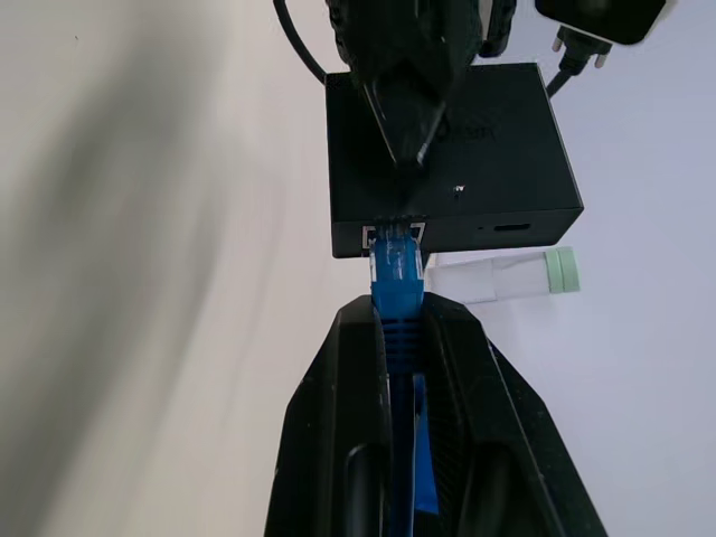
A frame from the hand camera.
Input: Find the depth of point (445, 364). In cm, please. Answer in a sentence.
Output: It's 6.9 cm away.
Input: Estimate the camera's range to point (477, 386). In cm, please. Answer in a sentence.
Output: The depth is 6.5 cm.
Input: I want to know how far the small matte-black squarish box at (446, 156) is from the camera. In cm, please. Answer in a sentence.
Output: The small matte-black squarish box at (446, 156) sits about 10.3 cm away.
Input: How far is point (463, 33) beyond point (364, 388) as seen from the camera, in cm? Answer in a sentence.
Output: My estimate is 3.4 cm.
